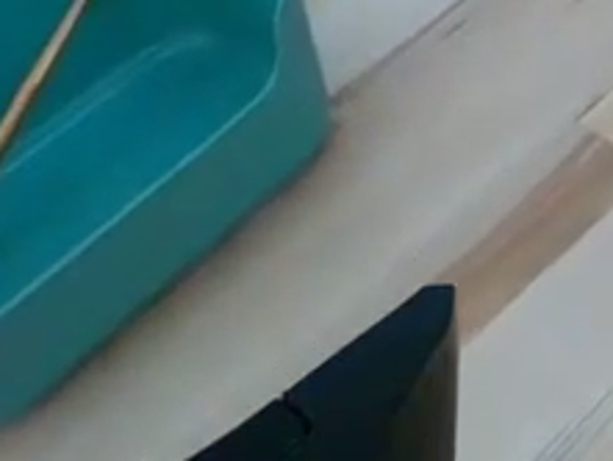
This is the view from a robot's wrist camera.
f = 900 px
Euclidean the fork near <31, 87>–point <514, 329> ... 204 mm
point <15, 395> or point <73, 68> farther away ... point <73, 68>
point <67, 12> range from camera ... 366 mm
